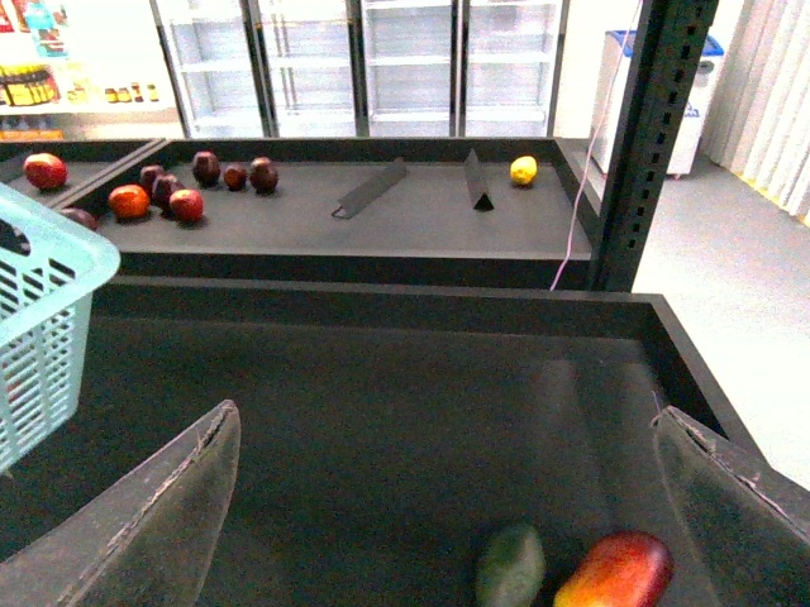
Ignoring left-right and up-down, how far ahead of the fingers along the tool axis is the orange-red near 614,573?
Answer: The orange-red near 614,573 is 17.6 cm ahead.
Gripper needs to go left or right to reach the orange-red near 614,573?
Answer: right
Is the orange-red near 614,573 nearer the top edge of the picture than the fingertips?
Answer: No.
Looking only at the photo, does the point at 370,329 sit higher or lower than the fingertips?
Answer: The point at 370,329 is higher in the photo.
